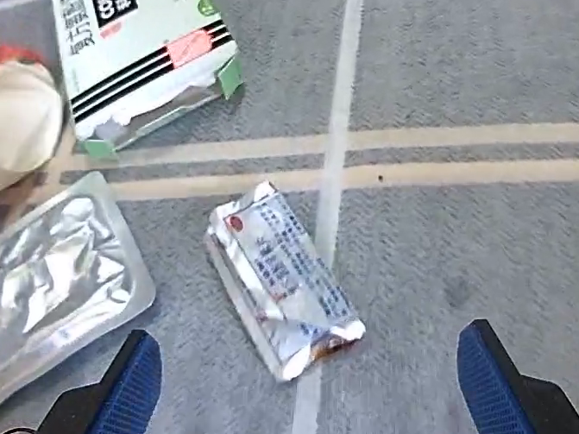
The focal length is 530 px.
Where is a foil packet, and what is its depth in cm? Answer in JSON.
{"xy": [293, 307], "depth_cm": 14.4}
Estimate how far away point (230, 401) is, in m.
0.148
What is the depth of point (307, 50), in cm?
20.9
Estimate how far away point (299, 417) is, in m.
0.143
